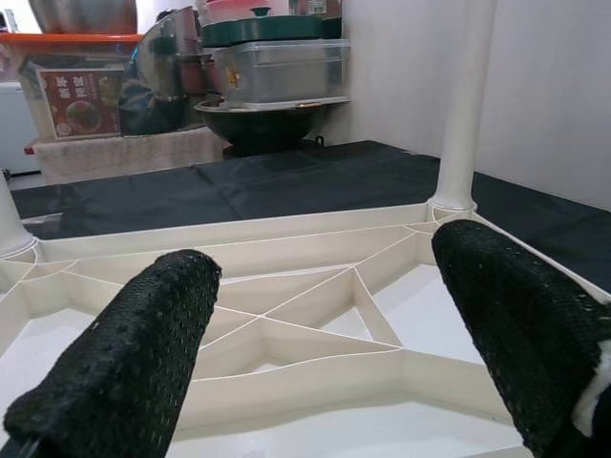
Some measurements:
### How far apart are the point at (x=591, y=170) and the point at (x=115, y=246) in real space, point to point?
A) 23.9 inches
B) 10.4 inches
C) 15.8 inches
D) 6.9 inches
A

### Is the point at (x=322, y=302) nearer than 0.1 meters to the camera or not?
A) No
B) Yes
A

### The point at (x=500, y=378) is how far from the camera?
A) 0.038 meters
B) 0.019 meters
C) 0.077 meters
C

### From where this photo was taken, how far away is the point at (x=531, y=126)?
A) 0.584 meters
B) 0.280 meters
A

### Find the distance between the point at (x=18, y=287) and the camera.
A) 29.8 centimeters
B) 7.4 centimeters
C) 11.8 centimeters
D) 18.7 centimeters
A

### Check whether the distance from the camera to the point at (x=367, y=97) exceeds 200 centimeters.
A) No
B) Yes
A

